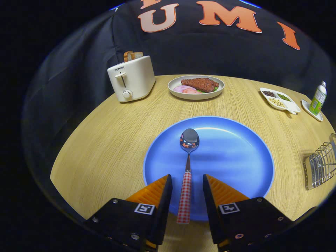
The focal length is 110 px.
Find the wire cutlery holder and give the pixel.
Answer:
(322,162)

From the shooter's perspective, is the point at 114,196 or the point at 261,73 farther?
the point at 261,73

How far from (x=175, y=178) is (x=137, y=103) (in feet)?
1.032

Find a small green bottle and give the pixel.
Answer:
[317, 98]

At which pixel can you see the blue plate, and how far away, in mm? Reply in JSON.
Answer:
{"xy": [237, 154], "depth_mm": 161}

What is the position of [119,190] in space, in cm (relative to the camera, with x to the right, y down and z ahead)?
(-9.0, 12.3, 15.4)

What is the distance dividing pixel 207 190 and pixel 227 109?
0.819 feet

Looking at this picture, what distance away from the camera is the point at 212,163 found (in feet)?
0.533

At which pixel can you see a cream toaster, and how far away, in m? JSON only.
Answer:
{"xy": [132, 79], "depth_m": 0.329}

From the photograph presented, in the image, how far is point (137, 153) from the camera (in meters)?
0.212

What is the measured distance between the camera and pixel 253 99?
0.299 metres

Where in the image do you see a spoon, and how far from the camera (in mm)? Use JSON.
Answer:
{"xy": [187, 164], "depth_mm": 155}

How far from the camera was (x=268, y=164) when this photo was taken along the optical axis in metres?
0.113

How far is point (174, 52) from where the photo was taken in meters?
0.561

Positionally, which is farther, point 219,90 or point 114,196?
point 219,90

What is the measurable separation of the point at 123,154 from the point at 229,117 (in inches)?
10.17

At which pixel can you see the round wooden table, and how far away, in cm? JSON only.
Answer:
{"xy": [108, 140], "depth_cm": 25.9}

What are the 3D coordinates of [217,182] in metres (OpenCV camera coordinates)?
(0.052, 0.072, 0.104)

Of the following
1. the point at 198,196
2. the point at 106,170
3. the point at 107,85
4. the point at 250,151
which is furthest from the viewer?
the point at 107,85

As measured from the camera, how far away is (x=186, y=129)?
0.214 metres

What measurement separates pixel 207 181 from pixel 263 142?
12.4cm

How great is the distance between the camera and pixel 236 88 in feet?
1.215

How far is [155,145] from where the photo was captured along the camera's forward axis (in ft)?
0.611
